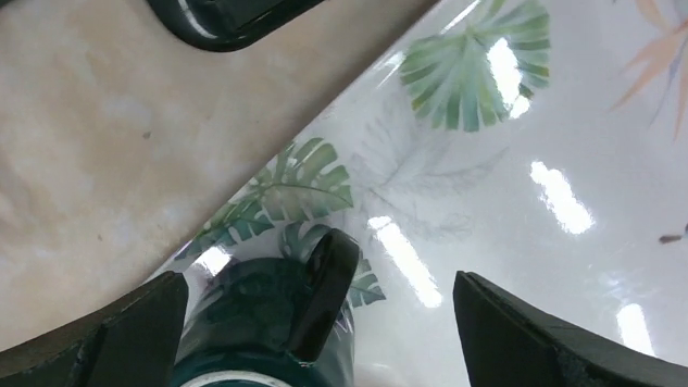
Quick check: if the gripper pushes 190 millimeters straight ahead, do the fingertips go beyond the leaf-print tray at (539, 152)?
Yes.
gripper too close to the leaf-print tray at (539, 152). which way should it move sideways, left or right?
Left.
